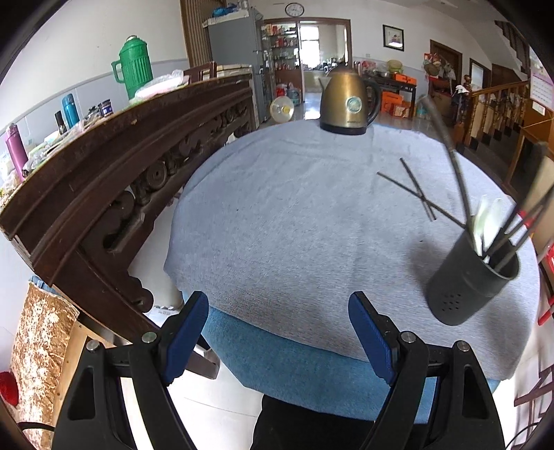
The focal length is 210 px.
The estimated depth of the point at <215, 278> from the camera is 10 inches.
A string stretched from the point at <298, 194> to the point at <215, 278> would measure 8 inches.
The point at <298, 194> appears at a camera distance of 14 inches.
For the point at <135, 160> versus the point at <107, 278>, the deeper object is the point at <135, 160>.
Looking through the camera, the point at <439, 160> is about 18 inches away.
